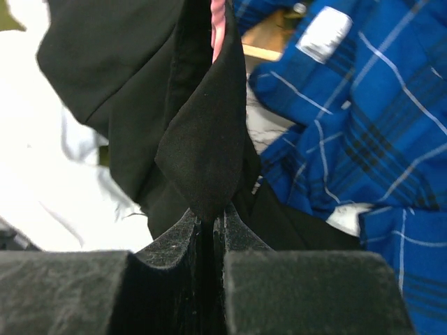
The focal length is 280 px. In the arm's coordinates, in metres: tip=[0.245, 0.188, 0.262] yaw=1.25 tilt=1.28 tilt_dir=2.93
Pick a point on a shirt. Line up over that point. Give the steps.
Shirt: at (203, 139)
Where the gripper would land: (212, 202)
Error right in the image ≈ 0.012 m (measured parallel to the ground, though from here the point appears left of the landing spot)
Error up in the image ≈ 0.015 m
Image right, in the arm's axes = (cos(yaw), sin(yaw)) = (cos(1.25), sin(1.25)) = (0.315, 0.949)
Image up, in the arm's axes = (-sin(yaw), cos(yaw)) = (-0.949, 0.315)
Move = error right × image right + error up × image up = 0.012 × (0.315, 0.949) + 0.015 × (-0.949, 0.315) = (-0.010, 0.016) m
Target = tip + move = (0.245, 0.188) + (-0.010, 0.016) = (0.235, 0.204) m
Length of the move = √((-0.010)² + 0.016²) = 0.019 m
Already lined up (within 0.02 m)? 0.019 < 0.02, so yes
